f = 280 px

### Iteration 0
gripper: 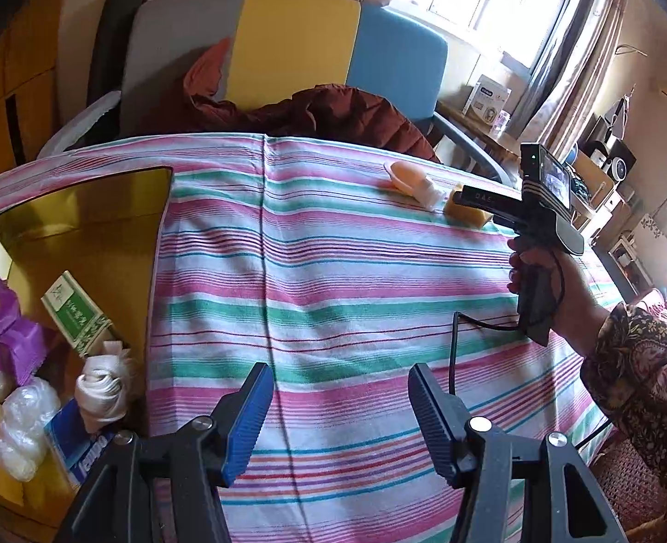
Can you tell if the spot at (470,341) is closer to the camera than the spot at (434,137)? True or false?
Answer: True.
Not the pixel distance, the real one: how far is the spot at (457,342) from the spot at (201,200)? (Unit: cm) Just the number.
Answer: 27
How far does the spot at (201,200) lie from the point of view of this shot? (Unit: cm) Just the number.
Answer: 25

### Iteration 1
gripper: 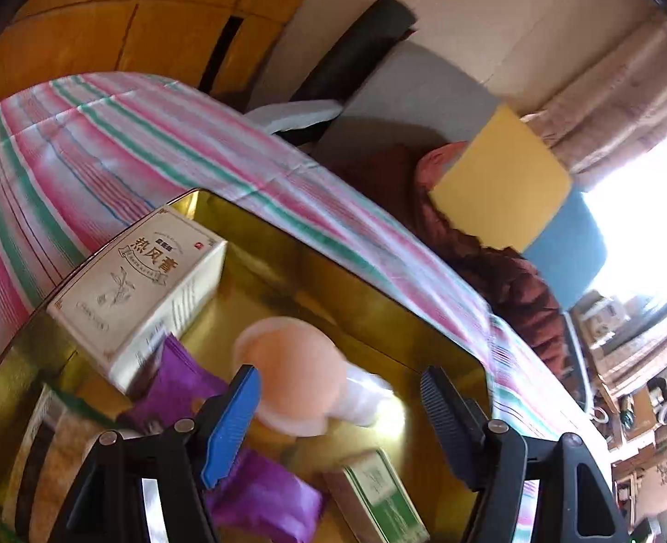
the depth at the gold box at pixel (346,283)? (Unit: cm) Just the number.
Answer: 20
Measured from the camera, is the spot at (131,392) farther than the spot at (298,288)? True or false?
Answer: False.
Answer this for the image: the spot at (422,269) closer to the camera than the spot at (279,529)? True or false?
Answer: False.
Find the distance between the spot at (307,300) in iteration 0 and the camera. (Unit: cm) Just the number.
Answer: 21
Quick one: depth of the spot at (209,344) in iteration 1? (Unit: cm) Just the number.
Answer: 16
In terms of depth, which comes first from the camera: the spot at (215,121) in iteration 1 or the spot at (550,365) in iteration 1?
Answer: spot at (215,121) in iteration 1
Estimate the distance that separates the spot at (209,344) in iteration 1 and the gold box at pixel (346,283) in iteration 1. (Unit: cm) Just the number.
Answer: 10
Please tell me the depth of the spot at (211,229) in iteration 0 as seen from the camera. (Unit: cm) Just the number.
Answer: 23
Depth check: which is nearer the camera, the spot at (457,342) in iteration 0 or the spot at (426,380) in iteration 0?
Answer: spot at (426,380) in iteration 0
